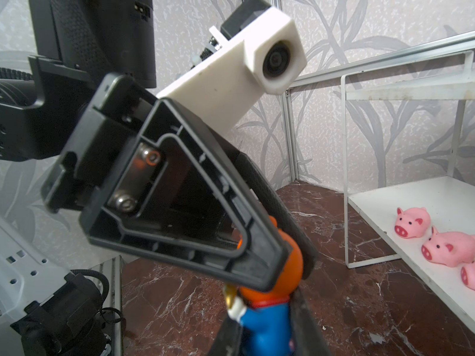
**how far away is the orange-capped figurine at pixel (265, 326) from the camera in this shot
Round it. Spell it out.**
Three inches.

